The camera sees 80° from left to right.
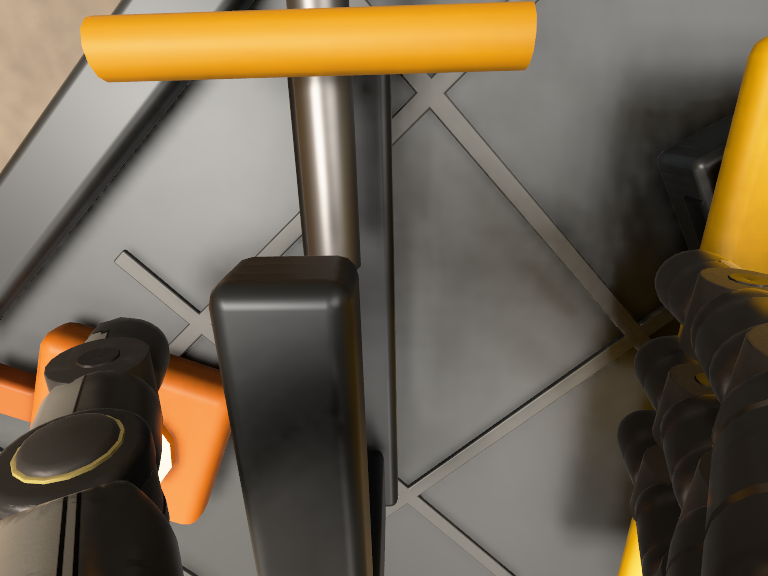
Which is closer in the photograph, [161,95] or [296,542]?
[296,542]

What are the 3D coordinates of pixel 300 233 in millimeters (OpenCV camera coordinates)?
(-36, -23, 194)

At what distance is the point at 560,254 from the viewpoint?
0.195 metres

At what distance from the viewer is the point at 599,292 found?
0.201 metres

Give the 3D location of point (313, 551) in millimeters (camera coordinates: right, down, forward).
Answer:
(-14, 53, 91)

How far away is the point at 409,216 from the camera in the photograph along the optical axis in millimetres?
193

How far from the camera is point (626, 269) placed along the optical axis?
200 mm

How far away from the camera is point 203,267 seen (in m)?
0.204

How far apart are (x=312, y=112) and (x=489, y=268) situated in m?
0.111

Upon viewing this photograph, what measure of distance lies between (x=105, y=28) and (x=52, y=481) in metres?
0.094

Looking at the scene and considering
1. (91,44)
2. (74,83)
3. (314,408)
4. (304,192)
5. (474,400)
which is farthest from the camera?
(474,400)

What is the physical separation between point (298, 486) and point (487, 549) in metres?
0.226

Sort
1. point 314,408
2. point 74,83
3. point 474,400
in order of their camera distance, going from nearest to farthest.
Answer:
point 314,408
point 74,83
point 474,400

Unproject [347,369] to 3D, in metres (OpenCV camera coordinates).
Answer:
(-0.006, 0.014, 0.077)

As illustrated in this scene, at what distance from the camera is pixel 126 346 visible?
0.134 metres

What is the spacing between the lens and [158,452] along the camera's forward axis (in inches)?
4.39

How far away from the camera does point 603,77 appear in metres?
0.172

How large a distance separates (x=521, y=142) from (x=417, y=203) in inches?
1.87

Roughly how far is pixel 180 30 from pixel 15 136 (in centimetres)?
115.9

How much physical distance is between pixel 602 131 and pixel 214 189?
6.26 inches

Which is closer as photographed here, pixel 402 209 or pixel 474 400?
pixel 402 209

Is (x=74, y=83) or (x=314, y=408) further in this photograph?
(x=74, y=83)

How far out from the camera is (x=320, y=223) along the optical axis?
0.130 meters
